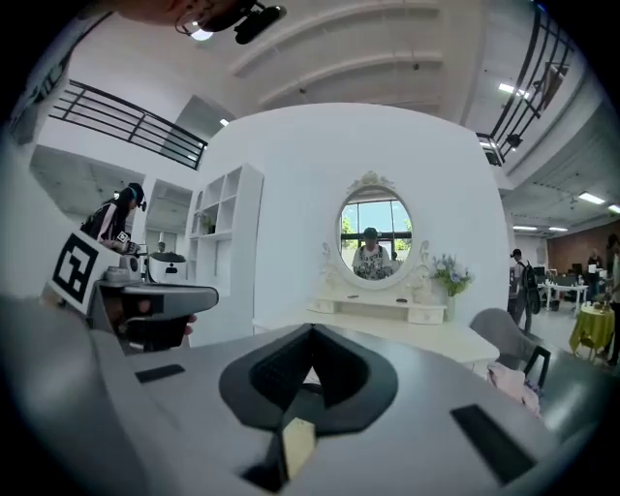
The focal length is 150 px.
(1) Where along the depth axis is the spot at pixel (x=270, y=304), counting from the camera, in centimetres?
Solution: I'd say 112.4 centimetres.
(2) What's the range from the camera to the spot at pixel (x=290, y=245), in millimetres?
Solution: I'd say 1080 millimetres.
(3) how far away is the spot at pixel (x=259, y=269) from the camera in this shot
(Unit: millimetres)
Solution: It's roughly 1223 millimetres from the lens.
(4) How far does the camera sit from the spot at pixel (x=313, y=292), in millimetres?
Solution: Maybe 956 millimetres.
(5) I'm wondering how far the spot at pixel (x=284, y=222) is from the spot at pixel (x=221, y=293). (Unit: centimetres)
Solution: Straight line: 75.7 centimetres.
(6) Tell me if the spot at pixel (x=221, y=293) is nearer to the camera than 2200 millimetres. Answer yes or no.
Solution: Yes.
